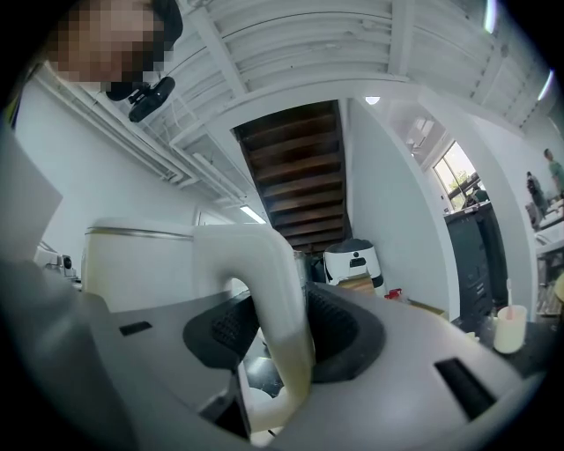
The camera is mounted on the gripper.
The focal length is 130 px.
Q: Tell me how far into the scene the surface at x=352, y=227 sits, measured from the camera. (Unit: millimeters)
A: 2204 mm
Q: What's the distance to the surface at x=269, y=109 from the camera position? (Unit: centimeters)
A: 114.4 cm
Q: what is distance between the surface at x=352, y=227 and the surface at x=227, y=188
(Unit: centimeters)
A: 244.5 cm
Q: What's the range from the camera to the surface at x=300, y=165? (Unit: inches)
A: 67.0 in
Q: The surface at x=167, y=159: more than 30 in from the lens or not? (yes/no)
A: yes
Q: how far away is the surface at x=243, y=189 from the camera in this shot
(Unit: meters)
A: 2.851 m
